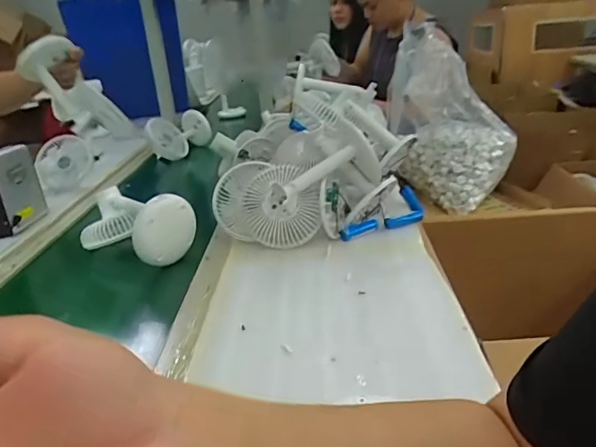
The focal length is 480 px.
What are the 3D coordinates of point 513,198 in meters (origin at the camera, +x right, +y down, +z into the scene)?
(0.490, -0.057, 1.099)

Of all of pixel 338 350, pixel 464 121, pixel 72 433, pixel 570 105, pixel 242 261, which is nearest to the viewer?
pixel 72 433

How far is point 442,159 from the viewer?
41.55 inches

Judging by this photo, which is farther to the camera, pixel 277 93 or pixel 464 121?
pixel 277 93

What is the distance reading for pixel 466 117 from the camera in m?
1.061

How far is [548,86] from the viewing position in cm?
211.3

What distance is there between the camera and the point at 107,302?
0.824 metres

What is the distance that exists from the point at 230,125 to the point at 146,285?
4.182ft

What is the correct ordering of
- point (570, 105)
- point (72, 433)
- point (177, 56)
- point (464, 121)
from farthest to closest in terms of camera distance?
point (570, 105)
point (177, 56)
point (464, 121)
point (72, 433)

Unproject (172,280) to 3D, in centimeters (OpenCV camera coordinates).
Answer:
(-20.9, 9.6, 80.7)

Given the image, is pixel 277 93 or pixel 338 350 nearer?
pixel 338 350

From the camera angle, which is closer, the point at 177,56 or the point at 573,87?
the point at 177,56

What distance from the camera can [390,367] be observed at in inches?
24.93

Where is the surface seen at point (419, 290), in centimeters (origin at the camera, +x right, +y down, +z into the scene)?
(16.1, 8.9, 63.9)

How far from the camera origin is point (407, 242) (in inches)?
30.21

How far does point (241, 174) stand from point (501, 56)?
1755 mm

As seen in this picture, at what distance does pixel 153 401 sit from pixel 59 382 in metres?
0.035

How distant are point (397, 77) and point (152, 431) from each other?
88.2cm

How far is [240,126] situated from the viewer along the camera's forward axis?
199.2 centimetres

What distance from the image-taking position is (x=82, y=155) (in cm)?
116.4

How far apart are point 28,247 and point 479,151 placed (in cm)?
90.2

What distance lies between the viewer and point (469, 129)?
1.033 meters

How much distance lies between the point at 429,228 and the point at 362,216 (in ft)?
0.420
